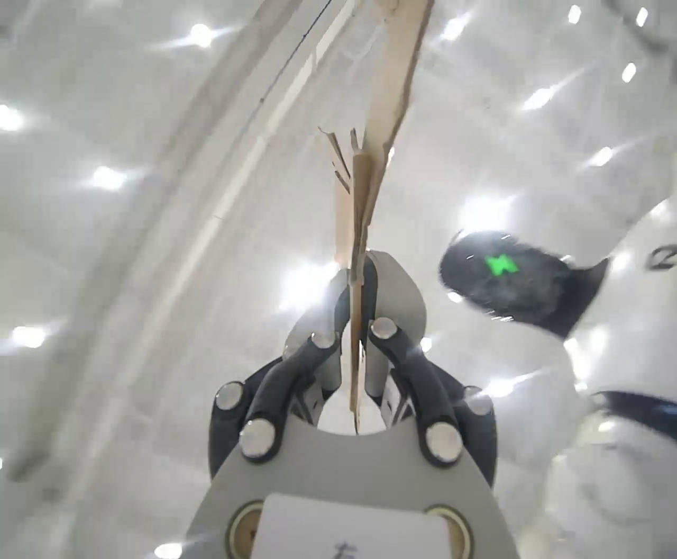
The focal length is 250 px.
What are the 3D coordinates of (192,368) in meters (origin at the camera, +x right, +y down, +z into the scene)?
(-1.417, 0.975, 2.241)

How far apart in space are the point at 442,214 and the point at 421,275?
2.568ft

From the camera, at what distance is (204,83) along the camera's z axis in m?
2.765

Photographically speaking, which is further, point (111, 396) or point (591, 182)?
point (591, 182)

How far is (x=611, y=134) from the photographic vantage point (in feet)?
10.034

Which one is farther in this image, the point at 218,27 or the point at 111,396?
the point at 218,27

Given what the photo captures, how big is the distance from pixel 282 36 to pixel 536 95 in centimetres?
325.5

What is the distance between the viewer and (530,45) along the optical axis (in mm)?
3042

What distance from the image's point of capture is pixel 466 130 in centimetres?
310.5

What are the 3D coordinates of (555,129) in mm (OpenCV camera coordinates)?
(2673, -1691, 3081)

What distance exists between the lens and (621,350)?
27.1cm

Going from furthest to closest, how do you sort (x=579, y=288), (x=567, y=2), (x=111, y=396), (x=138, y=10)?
(x=567, y=2), (x=138, y=10), (x=111, y=396), (x=579, y=288)

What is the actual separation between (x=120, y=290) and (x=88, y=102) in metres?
2.235

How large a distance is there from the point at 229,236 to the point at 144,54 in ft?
8.194

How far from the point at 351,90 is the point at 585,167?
3.118 m

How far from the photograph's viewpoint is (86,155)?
2.603 meters

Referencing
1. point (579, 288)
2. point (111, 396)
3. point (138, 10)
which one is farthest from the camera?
point (138, 10)

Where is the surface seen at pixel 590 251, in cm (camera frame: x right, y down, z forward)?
(309.3, -14.5, 305.4)

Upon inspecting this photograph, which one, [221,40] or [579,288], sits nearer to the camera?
[579,288]

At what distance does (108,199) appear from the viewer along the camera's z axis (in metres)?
2.632

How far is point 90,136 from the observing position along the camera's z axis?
2596 mm

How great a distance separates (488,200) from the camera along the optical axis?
10.165 feet

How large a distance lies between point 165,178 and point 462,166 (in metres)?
3.497
